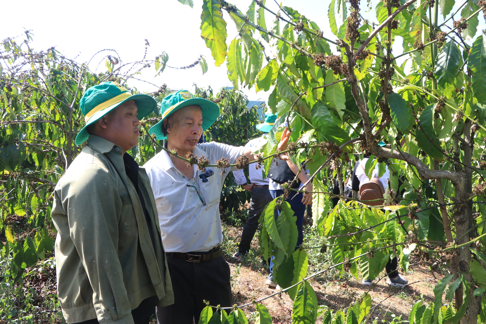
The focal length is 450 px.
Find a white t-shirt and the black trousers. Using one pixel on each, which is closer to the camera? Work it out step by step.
White t-shirt: pixel (187, 202), depth ≈ 233.5 cm
Black trousers: pixel (253, 216), depth ≈ 448.8 cm
Compare the depths: 233.5 < 448.8
Answer: white t-shirt
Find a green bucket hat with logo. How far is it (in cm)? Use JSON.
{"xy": [108, 103], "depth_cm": 202.7}
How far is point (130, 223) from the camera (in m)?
1.92
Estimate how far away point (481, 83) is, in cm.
153.9
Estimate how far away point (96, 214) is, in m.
1.77
